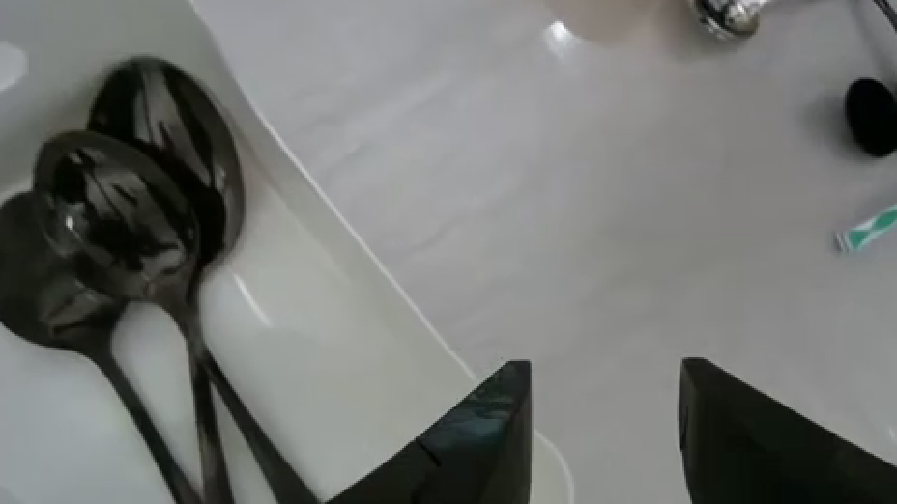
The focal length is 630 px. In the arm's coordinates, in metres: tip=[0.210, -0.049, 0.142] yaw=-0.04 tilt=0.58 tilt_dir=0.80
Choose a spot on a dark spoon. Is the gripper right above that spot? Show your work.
Dark spoon: at (62, 315)
Going straight down, the gripper lands at: (416, 355)
Gap right in the picture ≈ -0.115 m
Gap up in the picture ≈ 0.015 m
Picture right, in the arm's axes = (cos(yaw), sin(yaw)) = (cos(-0.04), sin(-0.04)) = (0.999, -0.040)
Picture up, in the arm's axes = (-sin(yaw), cos(yaw)) = (0.040, 0.999)
Move = gap right · picture right + gap up · picture up = -0.115 · (0.999, -0.040) + 0.015 · (0.040, 0.999) = (-0.114, 0.020) m
Target = tip + move = (0.210, -0.049) + (-0.114, 0.020) = (0.096, -0.029) m
Length of the move = √((-0.114)² + 0.020²) = 0.116 m
Lined up (within 0.02 m)? 0.116 ≥ 0.02, so no
